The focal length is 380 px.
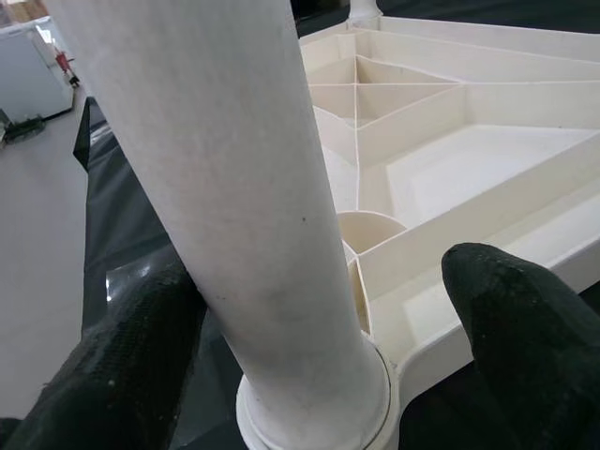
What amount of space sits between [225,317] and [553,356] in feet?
0.21

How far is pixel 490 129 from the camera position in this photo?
0.29 meters

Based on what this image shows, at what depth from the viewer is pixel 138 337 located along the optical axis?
65 mm

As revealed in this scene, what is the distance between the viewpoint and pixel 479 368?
8.1 centimetres

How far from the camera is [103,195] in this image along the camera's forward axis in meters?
0.35

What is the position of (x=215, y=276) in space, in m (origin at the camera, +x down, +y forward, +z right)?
(0.010, 0.078, -0.017)

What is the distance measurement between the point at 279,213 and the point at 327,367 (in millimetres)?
46

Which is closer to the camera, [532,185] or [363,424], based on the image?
[363,424]

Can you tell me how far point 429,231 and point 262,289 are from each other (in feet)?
0.41

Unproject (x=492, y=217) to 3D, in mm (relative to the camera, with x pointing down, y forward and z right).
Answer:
(-4, 198, 101)

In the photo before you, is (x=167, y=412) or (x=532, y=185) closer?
(x=167, y=412)

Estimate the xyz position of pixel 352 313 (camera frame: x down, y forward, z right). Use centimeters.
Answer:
(2.3, 9.8, 1.3)

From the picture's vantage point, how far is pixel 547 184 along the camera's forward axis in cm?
20.5

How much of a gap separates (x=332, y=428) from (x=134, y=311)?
6.6 centimetres

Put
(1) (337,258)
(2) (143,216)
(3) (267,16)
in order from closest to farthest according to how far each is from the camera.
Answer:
(3) (267,16), (1) (337,258), (2) (143,216)

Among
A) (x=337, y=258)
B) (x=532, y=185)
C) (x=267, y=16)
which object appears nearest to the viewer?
(x=267, y=16)

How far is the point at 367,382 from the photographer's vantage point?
0.11 meters

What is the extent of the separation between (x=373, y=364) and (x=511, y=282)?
0.05m

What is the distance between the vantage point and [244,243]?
0.235 feet

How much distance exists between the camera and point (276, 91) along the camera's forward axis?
0.06 meters

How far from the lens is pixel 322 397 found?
9.8cm

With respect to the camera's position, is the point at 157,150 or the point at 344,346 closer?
the point at 157,150

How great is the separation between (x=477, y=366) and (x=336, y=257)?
3.9 centimetres
